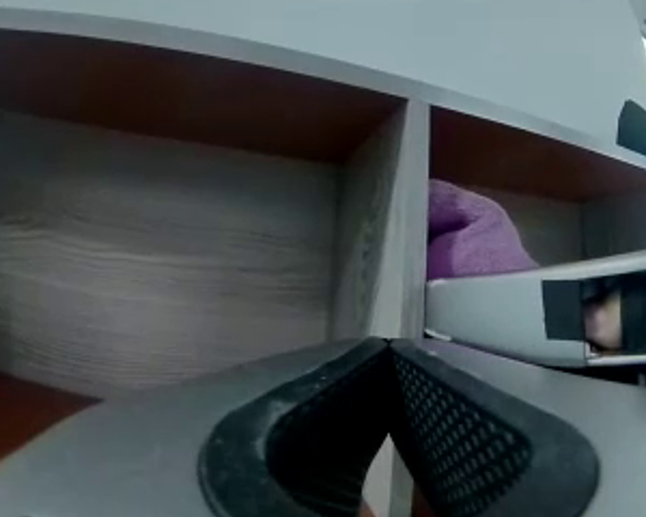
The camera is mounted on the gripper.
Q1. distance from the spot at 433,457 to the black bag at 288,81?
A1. No black bag in view, so I can't say.

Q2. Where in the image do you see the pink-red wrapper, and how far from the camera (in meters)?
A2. I don't see the pink-red wrapper anywhere in the frame.

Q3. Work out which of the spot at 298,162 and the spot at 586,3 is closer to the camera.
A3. Of the two, the spot at 298,162 and the spot at 586,3, the one nearest the camera is the spot at 298,162.

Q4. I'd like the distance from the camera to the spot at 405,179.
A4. In camera coordinates, the spot at 405,179 has a depth of 0.135 m.

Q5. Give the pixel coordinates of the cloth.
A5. 470,231

